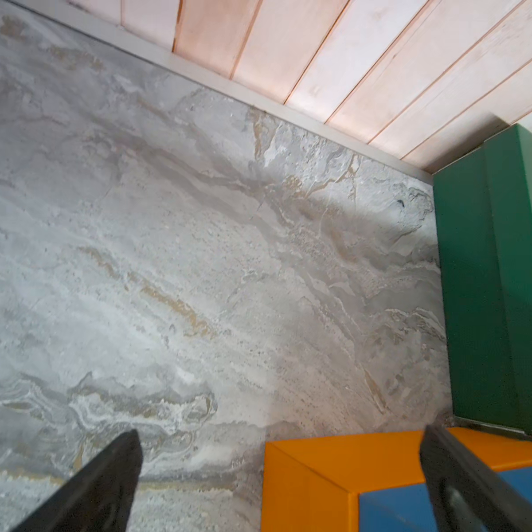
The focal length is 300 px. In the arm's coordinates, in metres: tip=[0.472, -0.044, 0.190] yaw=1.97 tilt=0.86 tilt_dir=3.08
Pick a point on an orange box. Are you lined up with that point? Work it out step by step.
Orange box: pixel (320, 471)
Going straight down, the gripper lands at: (184, 393)
Offset right in the picture ~ 0.078 m
Offset up in the picture ~ -0.042 m
Picture right, in the arm's axes = (cos(yaw), sin(yaw)) = (cos(1.97), sin(1.97)) = (-0.389, 0.921)
Picture up, in the arm's axes = (-sin(yaw), cos(yaw)) = (-0.921, -0.389)
Move = offset right * picture right + offset up * picture up = 0.078 * (-0.389, 0.921) + (-0.042) * (-0.921, -0.389) = (0.008, 0.088) m
Goal = tip + move = (0.472, -0.044) + (0.008, 0.088) = (0.480, 0.044) m
Length of the move = sqrt(0.008**2 + 0.088**2) = 0.088 m
Lined up (within 0.02 m)? 0.088 >= 0.02, so no
